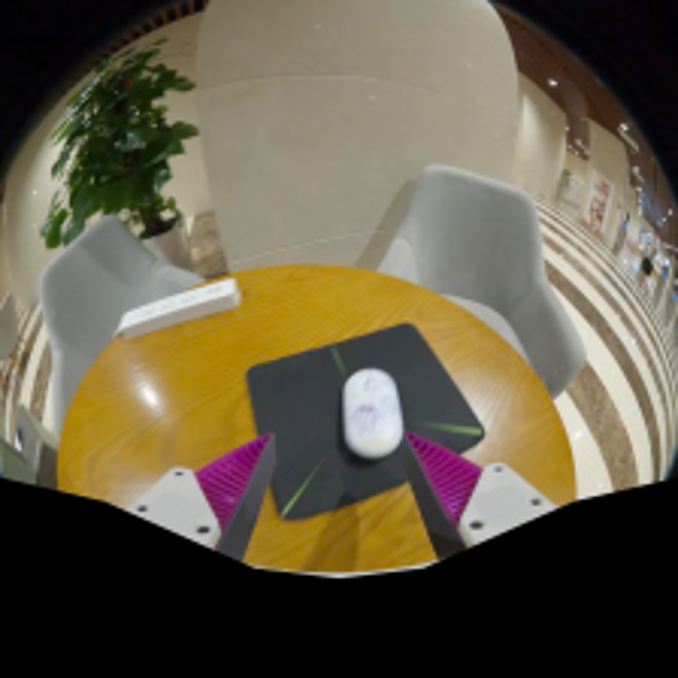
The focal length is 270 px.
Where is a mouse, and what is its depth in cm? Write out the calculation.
Position in the image: (373, 416)
Edges: (343, 414), (401, 414)
Size in the image = 401 - 343 = 58 px
True size ≈ 5.9 cm
Depth = focal length · true size / size in the image = 270 · 5.9 / 58 = 27.5 cm
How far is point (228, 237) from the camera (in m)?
0.754
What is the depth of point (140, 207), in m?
1.030
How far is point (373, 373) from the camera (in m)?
0.296
